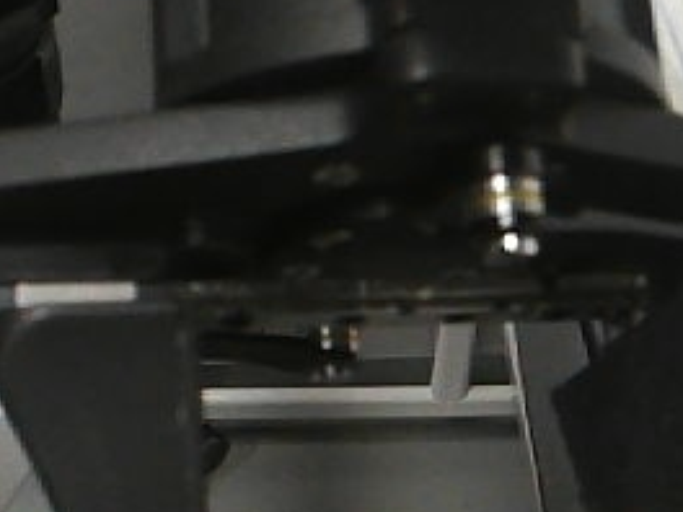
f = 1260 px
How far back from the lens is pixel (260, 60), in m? Approx. 0.14 meters
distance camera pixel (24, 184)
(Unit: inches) Approx. 5 inches
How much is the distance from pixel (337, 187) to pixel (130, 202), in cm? Approx. 2 centimeters
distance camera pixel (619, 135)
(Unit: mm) Approx. 142 millimeters
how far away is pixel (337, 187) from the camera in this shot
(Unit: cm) Approx. 14 centimeters
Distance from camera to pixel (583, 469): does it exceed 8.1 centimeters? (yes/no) Yes
